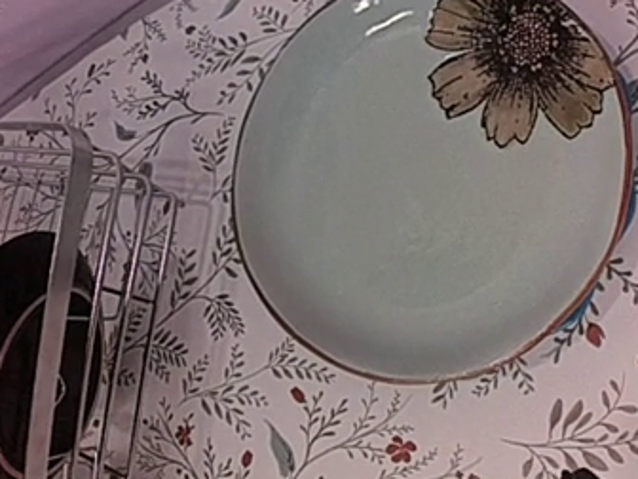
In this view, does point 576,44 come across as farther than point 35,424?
No

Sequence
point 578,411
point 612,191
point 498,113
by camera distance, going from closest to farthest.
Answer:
point 612,191, point 578,411, point 498,113

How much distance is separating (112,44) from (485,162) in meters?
0.316

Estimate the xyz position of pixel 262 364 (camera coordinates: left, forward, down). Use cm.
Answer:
(3.1, 35.1, 6.8)

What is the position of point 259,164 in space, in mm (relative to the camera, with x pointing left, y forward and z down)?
(31, 334, -39)

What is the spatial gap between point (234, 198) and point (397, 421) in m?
0.139

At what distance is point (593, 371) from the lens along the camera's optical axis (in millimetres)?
264

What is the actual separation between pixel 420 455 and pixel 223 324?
0.137 metres

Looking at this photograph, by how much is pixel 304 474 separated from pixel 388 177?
0.160 metres

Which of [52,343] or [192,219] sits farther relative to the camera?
[192,219]

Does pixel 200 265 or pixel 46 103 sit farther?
pixel 46 103

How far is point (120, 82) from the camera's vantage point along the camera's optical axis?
17.85 inches

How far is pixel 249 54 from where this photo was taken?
39.2cm

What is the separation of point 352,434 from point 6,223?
350mm

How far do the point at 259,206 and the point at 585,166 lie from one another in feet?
0.529

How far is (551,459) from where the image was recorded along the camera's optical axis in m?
0.267

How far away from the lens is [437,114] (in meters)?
0.301

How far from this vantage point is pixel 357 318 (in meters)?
0.298

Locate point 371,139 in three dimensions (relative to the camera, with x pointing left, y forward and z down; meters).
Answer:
(-0.026, 0.316, -0.049)

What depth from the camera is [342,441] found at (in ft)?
1.049

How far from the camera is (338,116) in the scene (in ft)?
1.068

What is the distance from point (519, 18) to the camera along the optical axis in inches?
10.97

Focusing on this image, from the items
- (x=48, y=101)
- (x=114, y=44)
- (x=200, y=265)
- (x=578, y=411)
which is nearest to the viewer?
(x=578, y=411)
